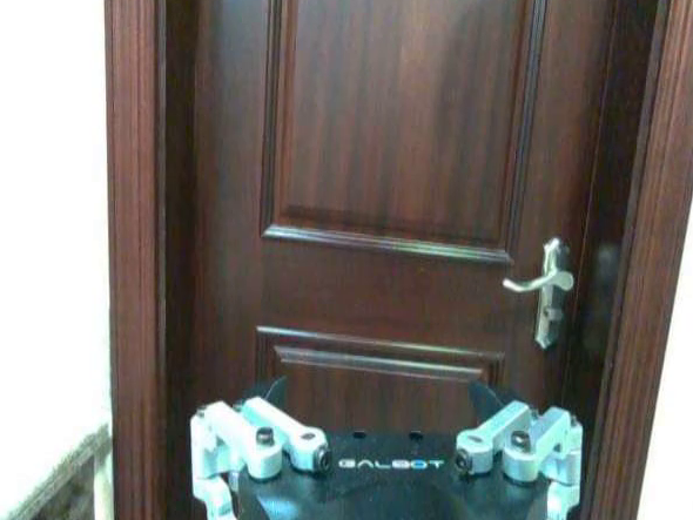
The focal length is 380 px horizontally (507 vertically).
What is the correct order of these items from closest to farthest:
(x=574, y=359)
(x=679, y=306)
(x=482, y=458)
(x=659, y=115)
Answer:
(x=482, y=458) → (x=659, y=115) → (x=679, y=306) → (x=574, y=359)

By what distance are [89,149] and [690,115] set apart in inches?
33.48

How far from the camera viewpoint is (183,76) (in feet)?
1.972

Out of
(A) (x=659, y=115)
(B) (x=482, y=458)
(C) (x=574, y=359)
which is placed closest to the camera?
(B) (x=482, y=458)

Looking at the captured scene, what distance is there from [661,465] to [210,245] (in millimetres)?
775

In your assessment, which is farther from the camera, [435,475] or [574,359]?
[574,359]

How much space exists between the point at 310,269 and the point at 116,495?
0.402 meters

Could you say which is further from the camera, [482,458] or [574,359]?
[574,359]

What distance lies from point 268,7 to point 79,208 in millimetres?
372

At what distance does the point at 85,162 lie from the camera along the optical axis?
58.2 cm

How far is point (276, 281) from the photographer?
67.1cm

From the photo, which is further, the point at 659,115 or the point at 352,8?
the point at 352,8

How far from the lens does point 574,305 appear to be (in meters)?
0.638

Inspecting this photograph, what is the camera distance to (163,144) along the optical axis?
565 mm

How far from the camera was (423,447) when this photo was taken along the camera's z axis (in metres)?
0.142

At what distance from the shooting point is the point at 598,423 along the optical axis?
57.2 centimetres

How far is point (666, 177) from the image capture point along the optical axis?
51.5cm

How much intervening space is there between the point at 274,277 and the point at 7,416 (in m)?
0.399

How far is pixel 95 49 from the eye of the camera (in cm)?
56.7

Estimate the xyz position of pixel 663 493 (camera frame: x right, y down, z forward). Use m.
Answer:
(0.496, 0.275, 0.583)

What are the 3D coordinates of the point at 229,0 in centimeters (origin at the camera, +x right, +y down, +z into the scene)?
(-18.8, -31.3, 62.2)

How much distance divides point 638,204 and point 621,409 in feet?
0.741

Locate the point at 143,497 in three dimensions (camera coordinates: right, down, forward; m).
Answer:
(-0.318, 0.279, 0.608)
